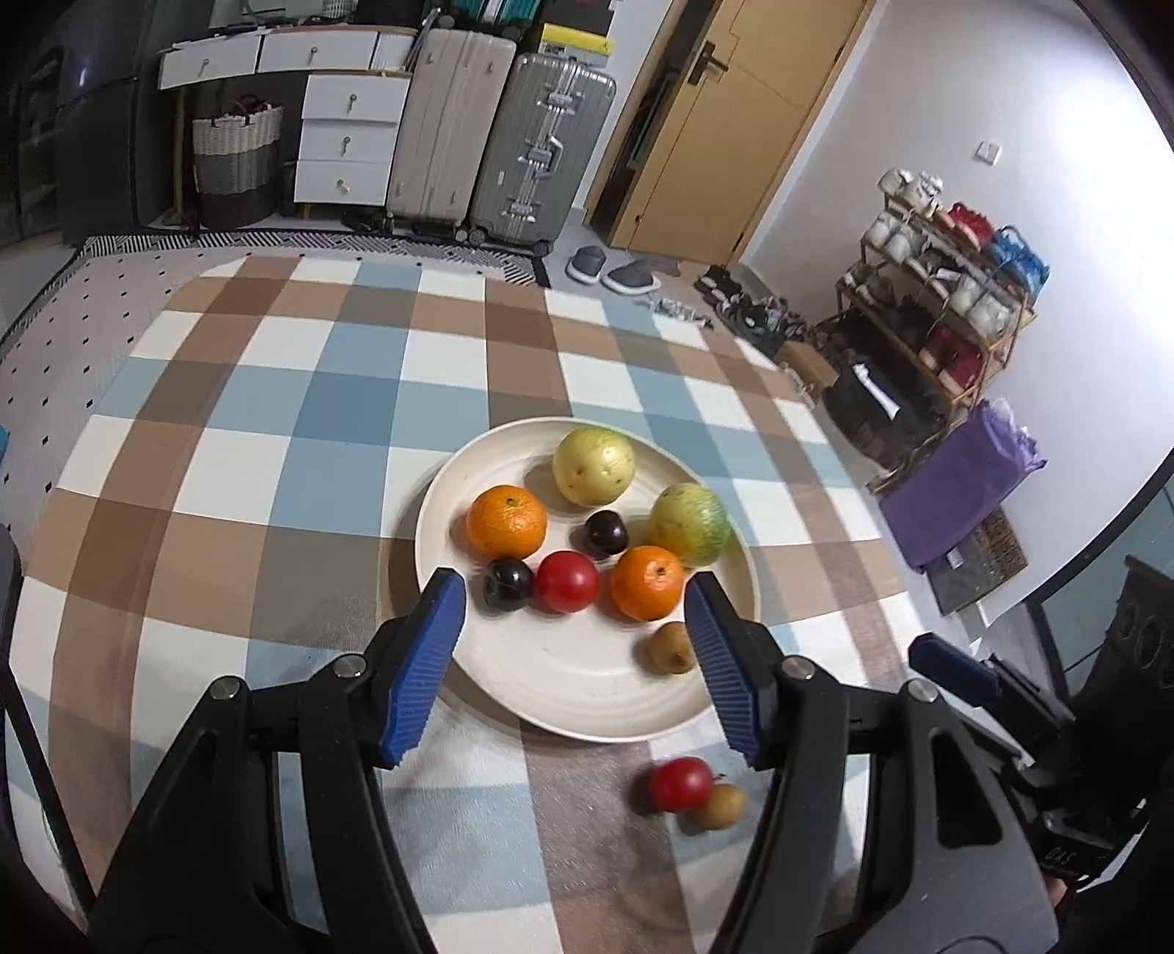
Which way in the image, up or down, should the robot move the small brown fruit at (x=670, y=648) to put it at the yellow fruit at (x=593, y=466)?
up
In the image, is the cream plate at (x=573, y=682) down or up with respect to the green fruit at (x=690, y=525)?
down
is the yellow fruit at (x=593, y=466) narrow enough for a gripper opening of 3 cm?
no
